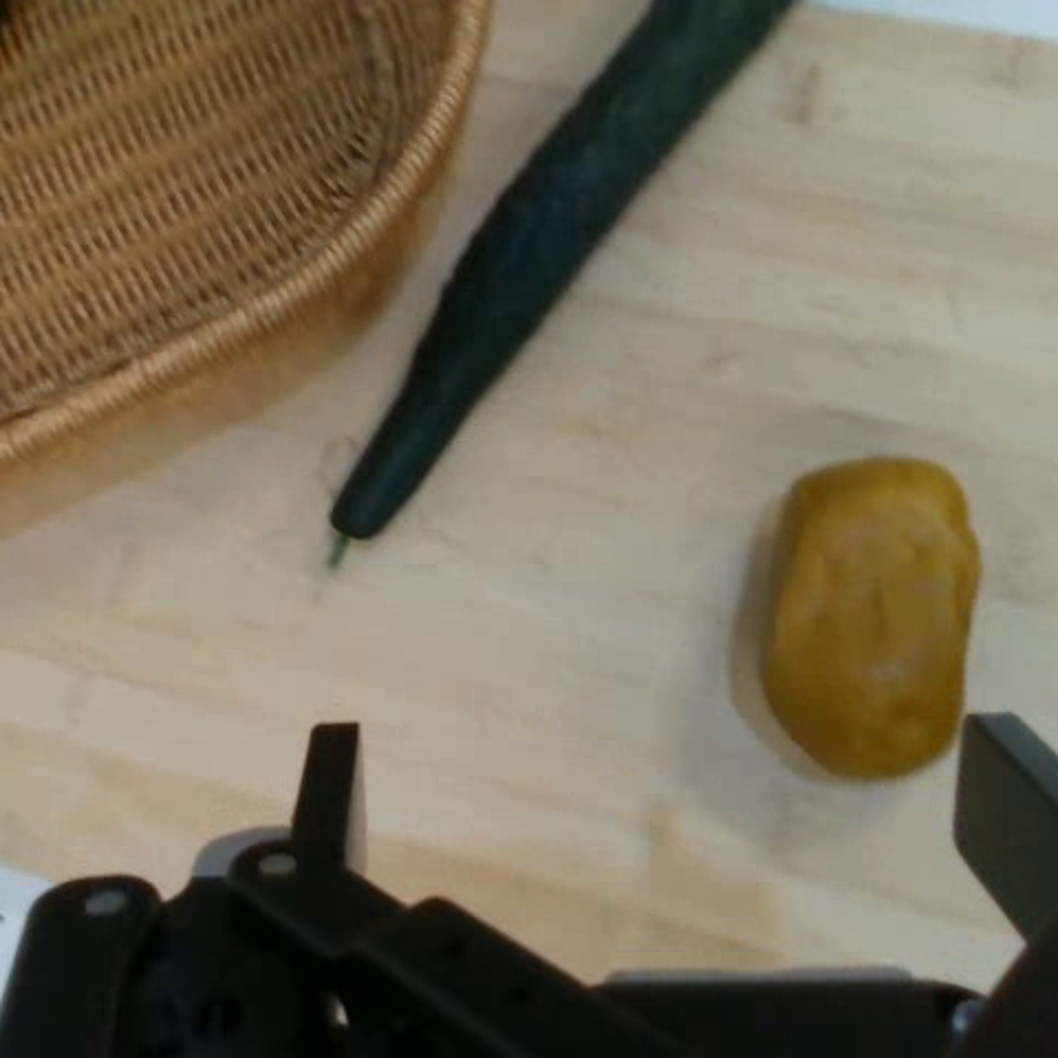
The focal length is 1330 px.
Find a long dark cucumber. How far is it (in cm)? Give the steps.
Position in the image: (549, 243)
Edges: (485, 217), (571, 283)
Size in the image = √((571 - 485)² + (283 - 217)²) = 108 px
Physical size ≈ 3.5 cm
Depth = focal length · physical size / size in the image = 1330 · 3.5 / 108 = 43.1 cm
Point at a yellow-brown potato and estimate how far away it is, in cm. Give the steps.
Position in the image: (869, 613)
Edges: (848, 778), (889, 459)
Size in the image = √((889 - 848)² + (778 - 459)²) = 322 px
Physical size ≈ 9.1 cm
Depth = focal length · physical size / size in the image = 1330 · 9.1 / 322 = 37.6 cm
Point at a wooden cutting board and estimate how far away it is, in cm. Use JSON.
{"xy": [627, 640], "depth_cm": 42.5}
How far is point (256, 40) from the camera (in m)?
0.484
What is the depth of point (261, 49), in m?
0.483
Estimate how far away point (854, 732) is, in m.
0.368
